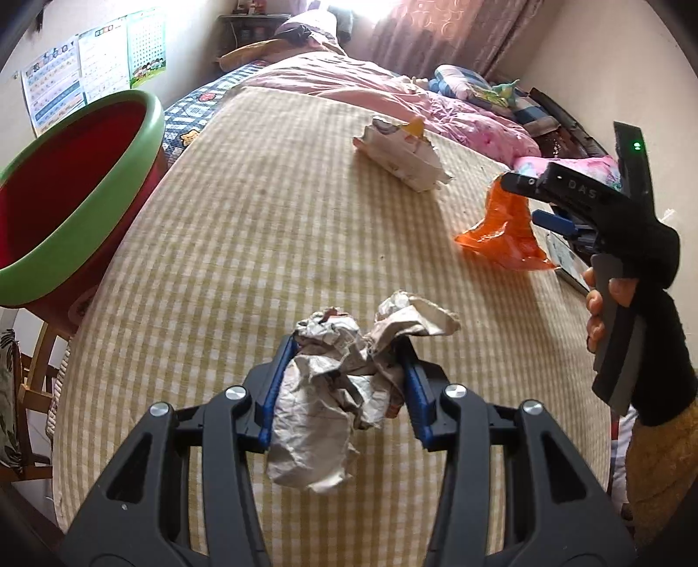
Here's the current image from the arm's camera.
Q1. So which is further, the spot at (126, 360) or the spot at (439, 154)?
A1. the spot at (439, 154)

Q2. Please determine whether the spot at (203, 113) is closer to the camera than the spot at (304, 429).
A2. no

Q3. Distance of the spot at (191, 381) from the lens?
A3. 4.6 inches

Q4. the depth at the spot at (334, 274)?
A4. 6.9 inches

